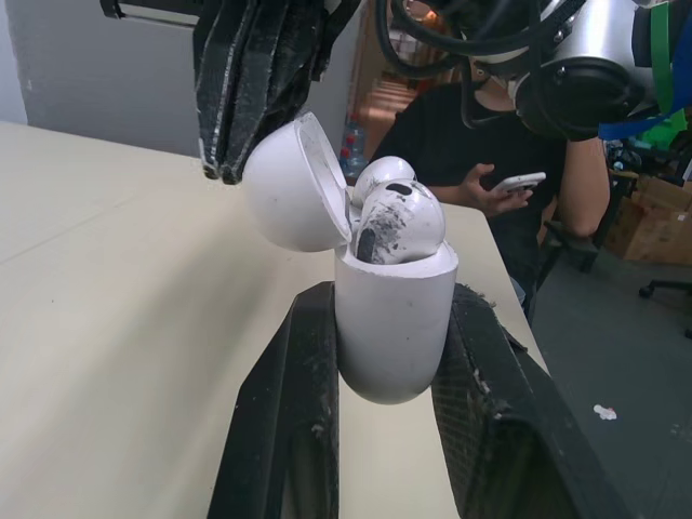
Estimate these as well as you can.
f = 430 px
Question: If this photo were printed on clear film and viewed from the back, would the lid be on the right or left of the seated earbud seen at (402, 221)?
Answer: right

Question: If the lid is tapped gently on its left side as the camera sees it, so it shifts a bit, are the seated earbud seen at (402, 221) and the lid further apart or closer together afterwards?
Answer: closer together

